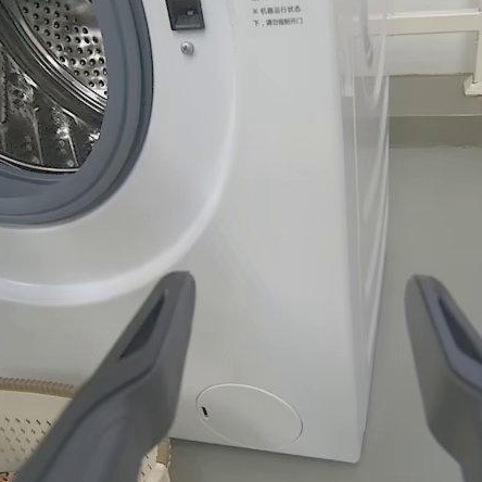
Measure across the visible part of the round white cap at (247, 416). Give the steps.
Physical size ≈ 10.3 cm
Edge pixels: (196, 399), (299, 434)
Size in pixels = √((299 − 196)² + (434 − 399)²) = 109 px
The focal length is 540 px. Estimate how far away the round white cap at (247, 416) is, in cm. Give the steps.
Distance = focal length × physical size ÷ size in pixels = 540 × 10.3 ÷ 109 = 51.0 cm
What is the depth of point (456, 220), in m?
0.877
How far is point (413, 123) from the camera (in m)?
1.080
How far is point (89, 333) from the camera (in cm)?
49.7
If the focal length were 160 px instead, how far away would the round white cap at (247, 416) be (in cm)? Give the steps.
Distance = focal length × physical size ÷ size in pixels = 160 × 10.3 ÷ 109 = 15.1 cm
